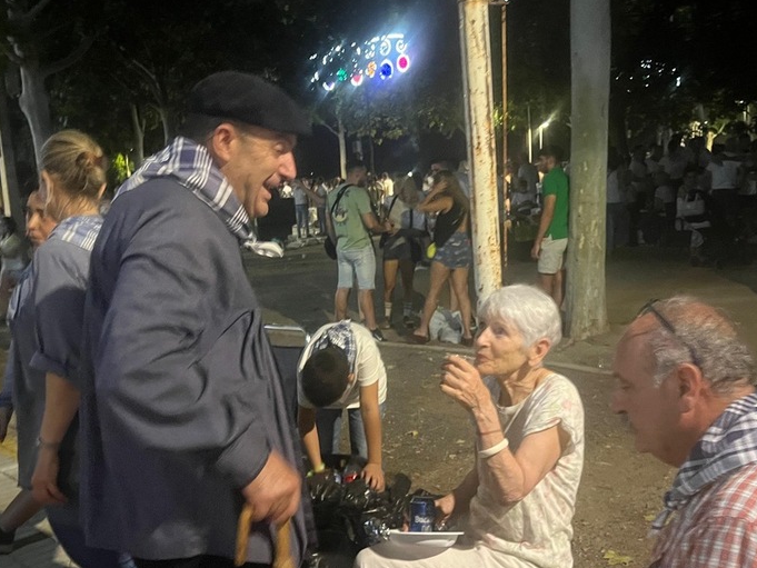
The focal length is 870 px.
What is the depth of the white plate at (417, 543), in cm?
261.1
